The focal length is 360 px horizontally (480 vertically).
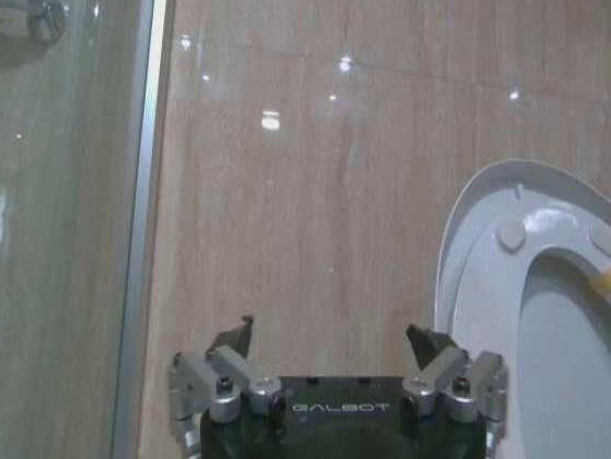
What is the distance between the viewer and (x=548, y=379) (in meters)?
0.439

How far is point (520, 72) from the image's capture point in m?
0.784

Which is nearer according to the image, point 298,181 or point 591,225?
point 591,225

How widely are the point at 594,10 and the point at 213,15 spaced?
894mm

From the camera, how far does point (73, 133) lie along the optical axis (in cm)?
63.2

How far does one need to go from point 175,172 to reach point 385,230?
419 millimetres

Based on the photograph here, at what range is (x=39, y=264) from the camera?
587 mm

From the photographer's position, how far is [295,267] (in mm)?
679

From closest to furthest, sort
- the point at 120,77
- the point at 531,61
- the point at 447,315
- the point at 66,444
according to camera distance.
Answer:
the point at 447,315 < the point at 66,444 < the point at 120,77 < the point at 531,61

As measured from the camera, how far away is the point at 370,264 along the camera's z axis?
2.290ft

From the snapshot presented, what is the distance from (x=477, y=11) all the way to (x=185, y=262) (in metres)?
0.754

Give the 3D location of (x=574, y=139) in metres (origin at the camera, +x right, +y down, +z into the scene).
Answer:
(0.617, -0.155, 0.780)

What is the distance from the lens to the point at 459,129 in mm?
754

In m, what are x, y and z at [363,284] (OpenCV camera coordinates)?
(0.113, 0.081, 0.691)

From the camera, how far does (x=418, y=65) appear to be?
0.758 m

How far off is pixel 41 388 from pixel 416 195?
702 mm

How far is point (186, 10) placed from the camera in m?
0.719

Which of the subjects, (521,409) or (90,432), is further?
(90,432)

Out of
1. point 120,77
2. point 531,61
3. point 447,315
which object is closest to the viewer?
point 447,315

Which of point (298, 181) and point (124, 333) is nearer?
point (124, 333)

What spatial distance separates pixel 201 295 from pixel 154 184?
0.576 ft

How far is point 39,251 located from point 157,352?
0.225 metres

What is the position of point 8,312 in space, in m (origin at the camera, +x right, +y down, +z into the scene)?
(-0.468, 0.098, 0.569)
